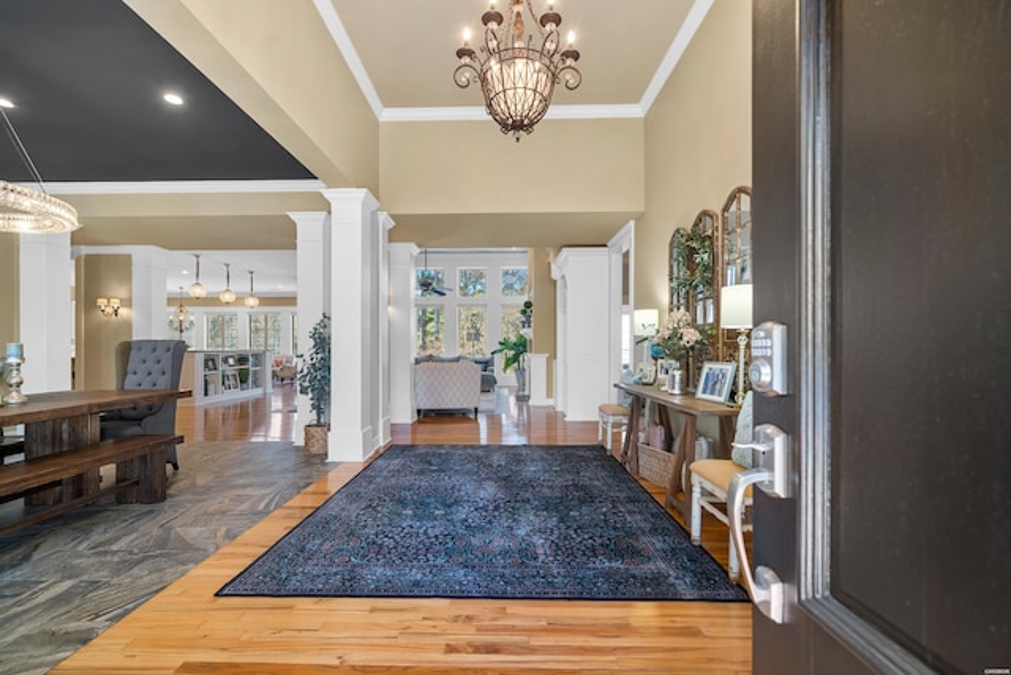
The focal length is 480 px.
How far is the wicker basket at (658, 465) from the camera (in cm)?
373.0
